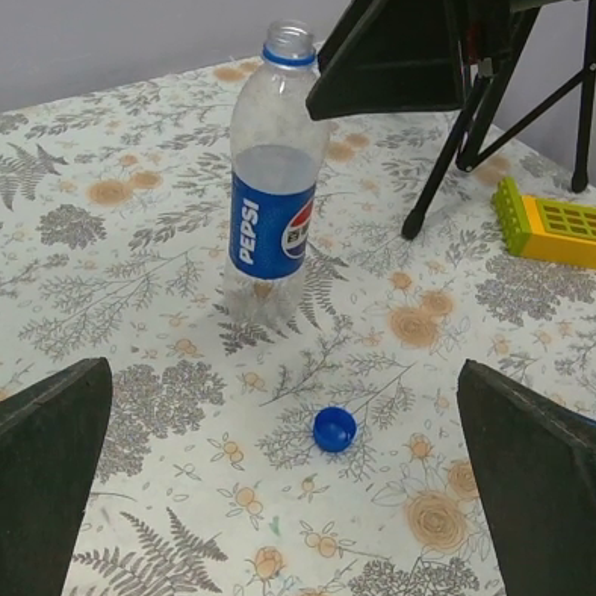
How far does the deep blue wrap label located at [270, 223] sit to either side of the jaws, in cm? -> left 1.4
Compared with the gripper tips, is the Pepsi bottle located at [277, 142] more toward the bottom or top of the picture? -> Top
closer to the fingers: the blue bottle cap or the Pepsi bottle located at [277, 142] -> Pepsi bottle
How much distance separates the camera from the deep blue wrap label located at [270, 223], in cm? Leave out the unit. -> 39.5
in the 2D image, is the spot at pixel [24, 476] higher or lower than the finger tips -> Lower
